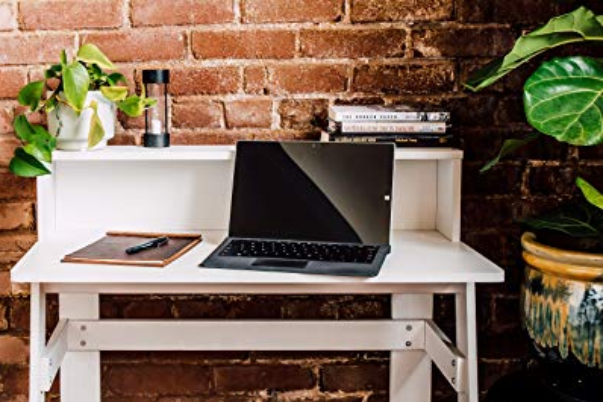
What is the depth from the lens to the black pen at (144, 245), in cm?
189.0
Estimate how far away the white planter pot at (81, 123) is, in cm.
197.3
